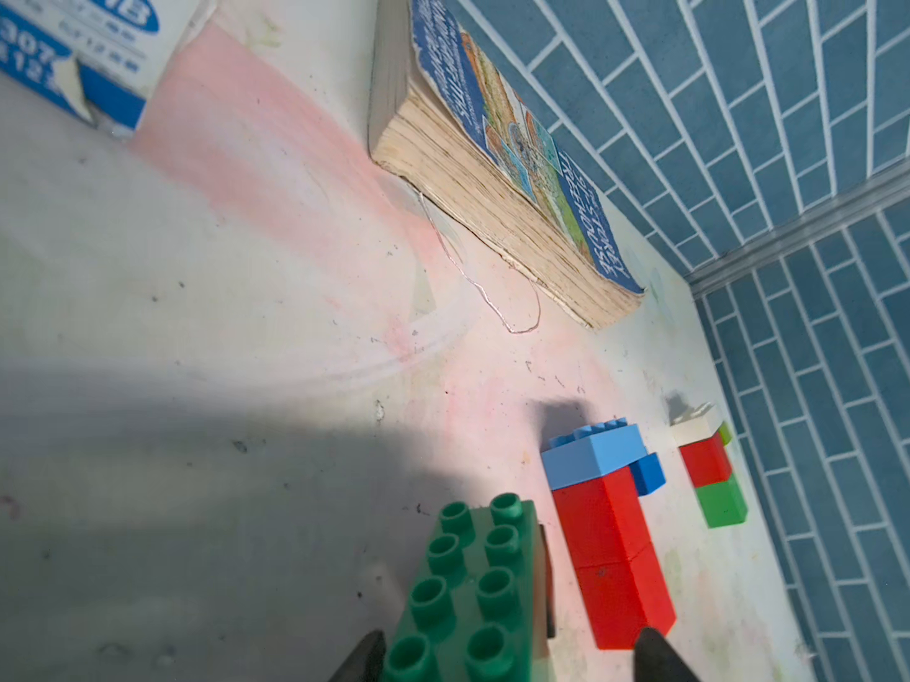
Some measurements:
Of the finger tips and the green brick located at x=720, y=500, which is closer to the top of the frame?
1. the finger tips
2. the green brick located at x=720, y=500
2
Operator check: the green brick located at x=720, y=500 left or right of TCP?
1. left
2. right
2
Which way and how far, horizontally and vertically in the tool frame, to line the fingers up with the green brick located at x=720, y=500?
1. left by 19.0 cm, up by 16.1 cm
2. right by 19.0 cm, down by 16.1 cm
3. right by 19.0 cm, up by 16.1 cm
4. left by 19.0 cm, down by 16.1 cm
2
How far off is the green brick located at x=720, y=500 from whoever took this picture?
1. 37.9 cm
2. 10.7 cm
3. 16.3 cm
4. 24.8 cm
1
